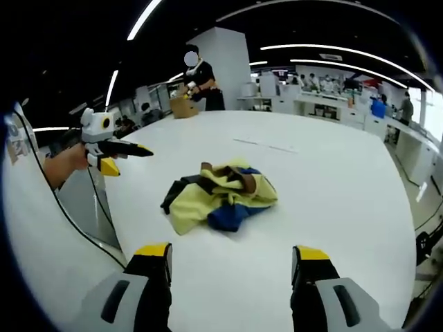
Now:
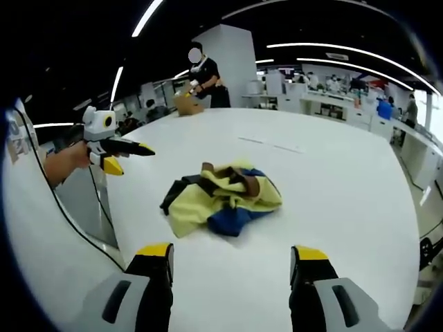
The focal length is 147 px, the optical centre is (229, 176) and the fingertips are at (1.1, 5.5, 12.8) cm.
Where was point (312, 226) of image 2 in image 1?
[308, 221]
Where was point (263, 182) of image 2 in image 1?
[259, 179]
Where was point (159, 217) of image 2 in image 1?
[160, 216]
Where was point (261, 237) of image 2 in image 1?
[259, 233]
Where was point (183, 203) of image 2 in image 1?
[183, 202]
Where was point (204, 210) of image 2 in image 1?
[204, 207]
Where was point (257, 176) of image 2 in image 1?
[253, 173]
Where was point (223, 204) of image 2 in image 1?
[222, 201]
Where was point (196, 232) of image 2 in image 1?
[197, 229]
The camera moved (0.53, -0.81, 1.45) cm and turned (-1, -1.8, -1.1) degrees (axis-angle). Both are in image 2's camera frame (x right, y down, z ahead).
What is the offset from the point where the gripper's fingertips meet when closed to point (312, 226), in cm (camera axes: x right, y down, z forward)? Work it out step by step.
Match in image 1: (308, 221)
Lens distortion: too large to triangulate
Depth by eye ≈ 23.4 cm
Right of the camera ≈ 15.7 cm
Down from the camera ≈ 9.3 cm
From the fingertips = (right, down, depth) − fingertips = (15.7, 9.3, 23.4) − (1.1, 5.5, 12.8) = (14.6, 3.8, 10.6) cm
Would the fingertips close on that exact spot? no
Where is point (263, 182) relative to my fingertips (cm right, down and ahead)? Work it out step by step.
Match in image 1: (259, 179)
Lens distortion: small
Without the rotation = (259, 179) rotated by (1, 1.8, 1.1) degrees = (264, 177)
Disparity in y = 177 − 182 = -5 px, too small to triangulate
Depth by eye ≈ 25.2 cm
Right of the camera ≈ 6.0 cm
Down from the camera ≈ 1.0 cm
From the fingertips = (right, down, depth) − fingertips = (6.0, 1.0, 25.2) − (1.1, 5.5, 12.8) = (4.9, -4.5, 12.4) cm
Would the fingertips close on that exact spot? no
